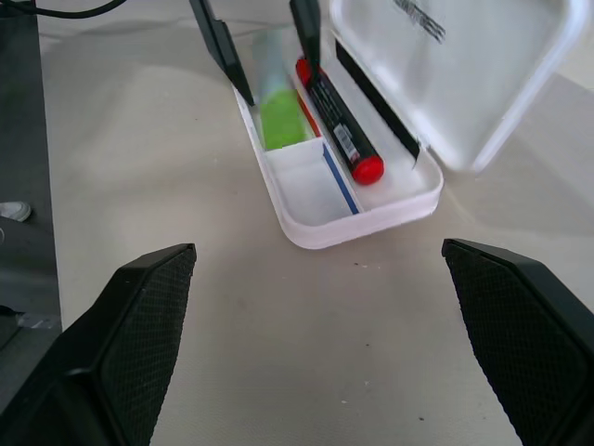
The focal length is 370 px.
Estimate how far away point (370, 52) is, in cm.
25.1
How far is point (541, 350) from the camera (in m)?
0.064
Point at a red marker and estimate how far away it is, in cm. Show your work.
Position in the image: (339, 130)
Edges: (326, 126), (350, 113)
Apparent span = √((350 - 326)² + (126 - 113)²) = 27 px
Physical span ≈ 1.7 cm
Distance from the camera = focal length · physical span / apparent span = 370 · 1.7 / 27 = 23.3 cm
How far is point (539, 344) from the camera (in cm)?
6.4
